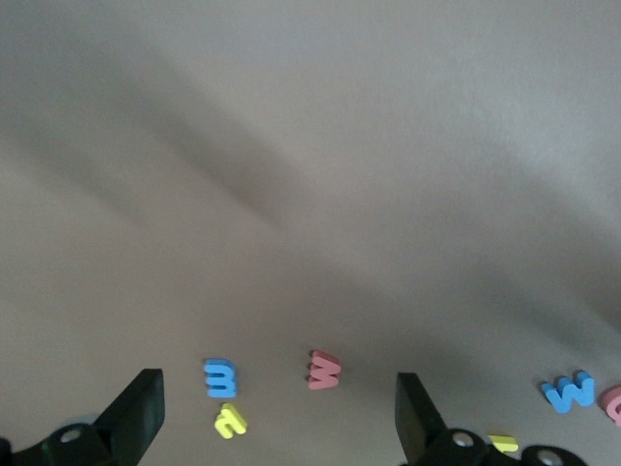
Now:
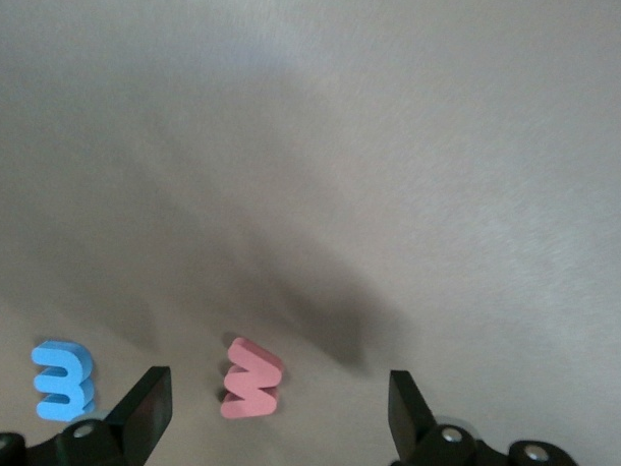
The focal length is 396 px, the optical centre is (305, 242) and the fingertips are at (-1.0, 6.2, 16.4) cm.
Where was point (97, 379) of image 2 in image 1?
[238, 376]
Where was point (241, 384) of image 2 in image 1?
[319, 373]
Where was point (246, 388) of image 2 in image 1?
[322, 375]
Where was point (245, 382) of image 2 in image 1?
[321, 372]
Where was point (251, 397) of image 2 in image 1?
[325, 379]
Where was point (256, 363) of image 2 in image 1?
[326, 363]
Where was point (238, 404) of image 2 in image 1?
[317, 383]
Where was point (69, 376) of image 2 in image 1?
[226, 377]
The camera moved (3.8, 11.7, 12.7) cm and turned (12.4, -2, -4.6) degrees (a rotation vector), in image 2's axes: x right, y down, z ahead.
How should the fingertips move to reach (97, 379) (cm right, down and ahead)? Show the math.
In image 1: (238, 376)
Lens distortion: small
Corrected for the turn = (238, 376) rotated by (-12.4, 2, 4.6) degrees = (231, 473)
Shift in x = 231 - 97 = 134 px
Pixels from centre = 231 - 305 = -74 px
Depth = (focal length * move right - pixels from centre * move ahead) / shift = (396 * 3.8 - (-74) * 12.7) / 134 = (1504.8 - (-939.8)) / 134 = 2444.6 / 134 = 18.2 cm
Right of the camera ≈ -9.7 cm
Down from the camera ≈ 6.4 cm
From the fingertips = (right, down, depth) - fingertips = (-9.7, 6.4, 18.2) - (-1.0, 6.2, 16.4) = (-8.7, 0.2, 1.8) cm
Between the fingers? no
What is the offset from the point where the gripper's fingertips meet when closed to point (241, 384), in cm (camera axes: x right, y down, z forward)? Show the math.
In image 1: (319, 373)
Lens distortion: small
Corrected for the turn = (319, 373) rotated by (-12.4, 2, 4.6) degrees = (320, 479)
Shift in y = 479 - 384 = 95 px
Pixels from centre = 479 - 242 = 237 px
Depth = (focal length * move down - pixels from centre * move ahead) / shift = (396 * 11.7 - 237 * 12.7) / 95 = (4633.2 - 3009.9) / 95 = 1623.3 / 95 = 17.1 cm
Right of the camera = (x - centre x) * depth / focal length = (241 - 305) * 17.1 / 396 = -2.8 cm
Down from the camera = (y - centre y) * depth / focal length = (384 - 242) * 17.1 / 396 = 6.1 cm
From the fingertips = (right, down, depth) - fingertips = (-2.8, 6.1, 17.1) - (-1.0, 6.2, 16.4) = (-1.8, -0.1, 0.7) cm
Between the fingers? maybe
